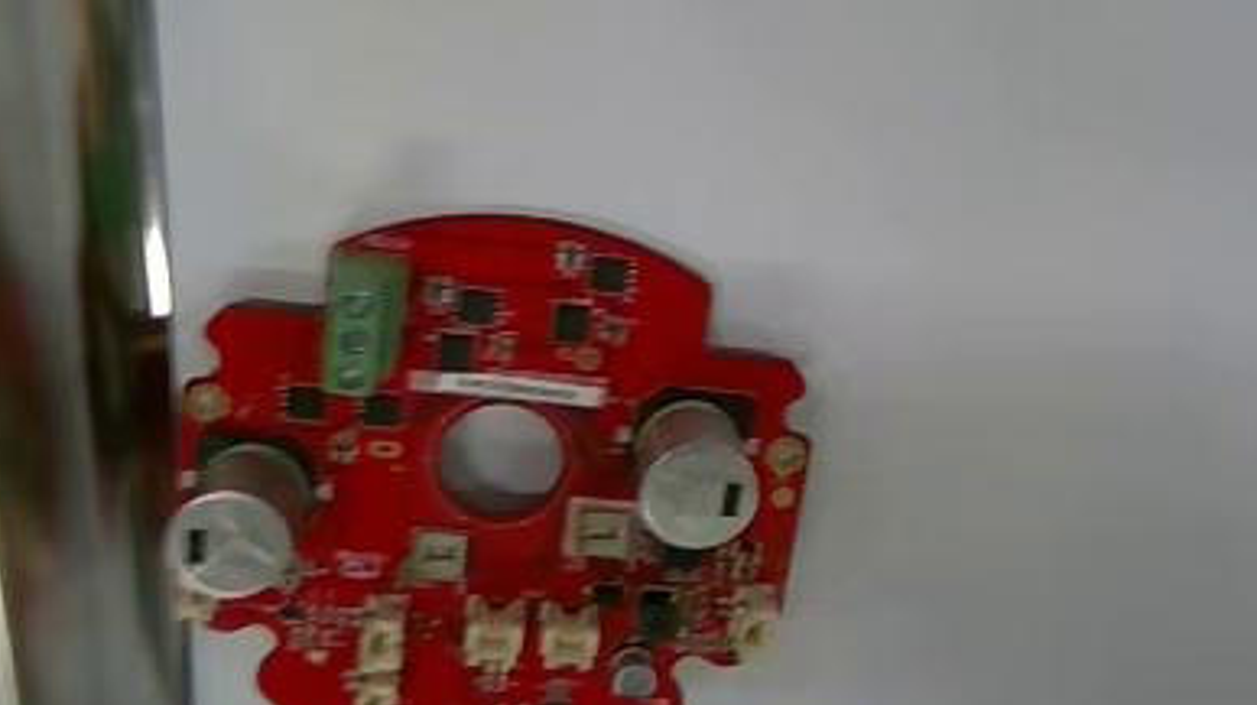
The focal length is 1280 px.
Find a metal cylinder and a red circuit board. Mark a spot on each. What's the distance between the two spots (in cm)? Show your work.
Metal cylinder: pixel (693, 482), depth: about 17.2 cm
Red circuit board: pixel (589, 339), depth: about 18.3 cm
Offset across the image: about 2.3 cm
Depth offset = 18.3 - 17.2 = 1.1 cm
Total distance = sqrt(offset across the image^2 + depth offset^2) = sqrt(2.3^2 + 1.1^2) = 2.5 cm
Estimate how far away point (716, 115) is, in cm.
17.5
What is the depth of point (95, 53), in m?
0.158
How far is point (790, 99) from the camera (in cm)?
17.5
